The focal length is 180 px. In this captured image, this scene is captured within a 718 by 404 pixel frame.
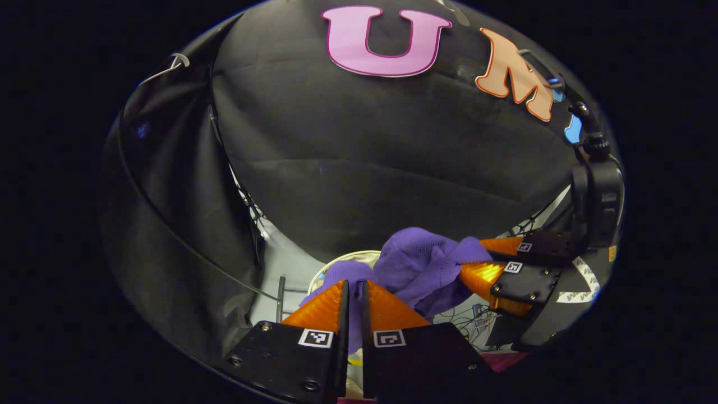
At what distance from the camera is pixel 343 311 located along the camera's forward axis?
9.3 centimetres

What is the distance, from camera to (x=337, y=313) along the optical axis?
9.0 centimetres
